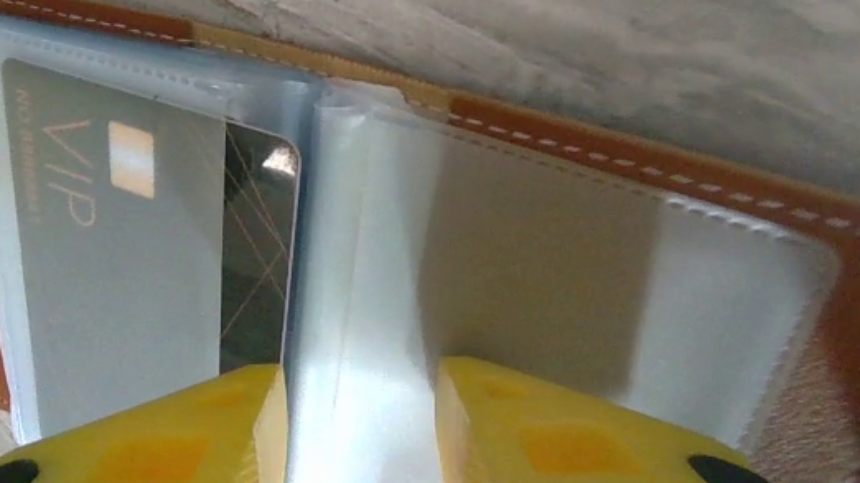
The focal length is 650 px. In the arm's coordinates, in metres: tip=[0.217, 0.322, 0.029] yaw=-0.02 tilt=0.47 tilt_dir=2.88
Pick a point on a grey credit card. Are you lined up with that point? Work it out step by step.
Grey credit card: pixel (157, 205)
Going straight down, the gripper lands at: (378, 367)
Error right in the picture ≈ -0.036 m
Error up in the picture ≈ 0.021 m
Picture right, in the arm's axes = (cos(yaw), sin(yaw)) = (cos(-0.02), sin(-0.02)) = (1.000, -0.020)
Picture up, in the arm's axes = (-sin(yaw), cos(yaw)) = (0.020, 1.000)
Move = error right × picture right + error up × picture up = -0.036 × (1.000, -0.020) + 0.021 × (0.020, 1.000) = (-0.036, 0.022) m
Target = tip + move = (0.217, 0.322) + (-0.036, 0.022) = (0.181, 0.344) m
Length of the move = √((-0.036)² + 0.022²) = 0.042 m
Lined up (within 0.02 m)? 0.042 ≥ 0.02, so no
